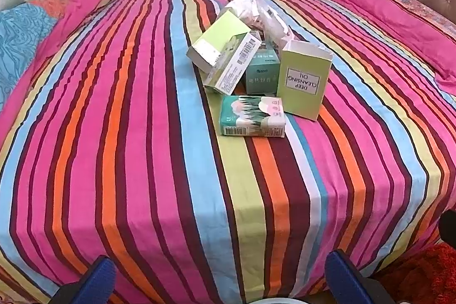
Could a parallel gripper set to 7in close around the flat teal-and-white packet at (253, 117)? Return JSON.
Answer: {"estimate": true}
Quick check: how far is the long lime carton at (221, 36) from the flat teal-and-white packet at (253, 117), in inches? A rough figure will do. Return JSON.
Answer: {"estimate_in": 6}
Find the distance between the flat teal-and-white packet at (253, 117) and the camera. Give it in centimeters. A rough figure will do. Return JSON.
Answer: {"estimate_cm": 26}
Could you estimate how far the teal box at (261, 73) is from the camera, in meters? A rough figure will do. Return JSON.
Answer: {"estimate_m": 0.30}
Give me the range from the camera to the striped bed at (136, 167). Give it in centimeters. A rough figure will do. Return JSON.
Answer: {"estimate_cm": 27}
